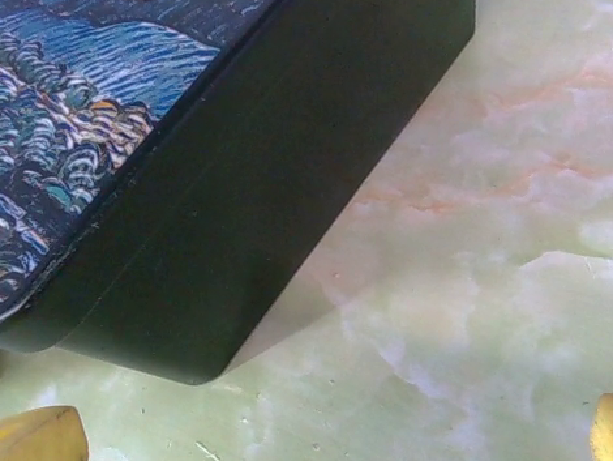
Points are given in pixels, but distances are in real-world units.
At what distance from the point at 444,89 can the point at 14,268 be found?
0.15m

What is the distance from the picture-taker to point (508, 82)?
0.18 m

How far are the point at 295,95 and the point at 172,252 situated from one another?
0.05m

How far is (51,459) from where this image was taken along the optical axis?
0.09 metres

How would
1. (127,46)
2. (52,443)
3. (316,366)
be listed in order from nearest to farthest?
(52,443), (127,46), (316,366)

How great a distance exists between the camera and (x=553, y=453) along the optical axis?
130 millimetres

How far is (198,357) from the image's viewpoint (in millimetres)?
151

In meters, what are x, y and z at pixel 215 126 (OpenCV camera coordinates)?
(-0.019, -0.022, 0.108)

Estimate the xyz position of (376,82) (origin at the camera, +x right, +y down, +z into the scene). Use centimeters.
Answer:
(2.1, -4.5, 15.2)

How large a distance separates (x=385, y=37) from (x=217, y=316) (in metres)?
0.09

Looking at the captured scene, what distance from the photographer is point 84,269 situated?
99mm

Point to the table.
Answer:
[558, 174]

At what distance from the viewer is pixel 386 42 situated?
145mm

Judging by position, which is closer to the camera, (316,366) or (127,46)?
(127,46)

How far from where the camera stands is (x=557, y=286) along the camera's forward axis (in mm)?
146

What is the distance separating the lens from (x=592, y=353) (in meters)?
0.14

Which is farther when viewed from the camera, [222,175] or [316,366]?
[316,366]

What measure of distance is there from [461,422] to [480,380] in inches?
0.51
